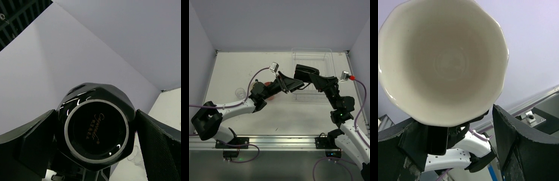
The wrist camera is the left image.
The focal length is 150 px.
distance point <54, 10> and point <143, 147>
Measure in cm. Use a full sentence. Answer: A string stretched from point <54, 10> to point <143, 147> would measure 102.2 cm.
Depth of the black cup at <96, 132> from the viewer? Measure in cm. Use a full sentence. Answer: The range from the camera to the black cup at <96, 132> is 10.9 cm.
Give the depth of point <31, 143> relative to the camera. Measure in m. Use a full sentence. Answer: Point <31, 143> appears at a camera distance of 0.091 m.
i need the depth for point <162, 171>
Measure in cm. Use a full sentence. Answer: Point <162, 171> appears at a camera distance of 9.1 cm.
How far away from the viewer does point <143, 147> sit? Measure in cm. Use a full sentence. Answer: Point <143, 147> sits 12.7 cm from the camera.
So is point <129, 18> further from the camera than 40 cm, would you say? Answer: yes
